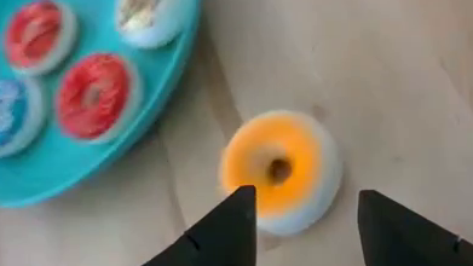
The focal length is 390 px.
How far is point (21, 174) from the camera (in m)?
0.229
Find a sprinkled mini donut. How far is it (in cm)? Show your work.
Position in the image: (40, 34)
Edges: (41, 0), (41, 73)
Size in the image = 73 - 0 = 73 px
True size ≈ 4.6 cm
Distance = focal length × true size / size in the image = 390 × 4.6 / 73 = 24.6 cm
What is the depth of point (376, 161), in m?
0.172
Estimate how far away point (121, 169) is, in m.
0.226
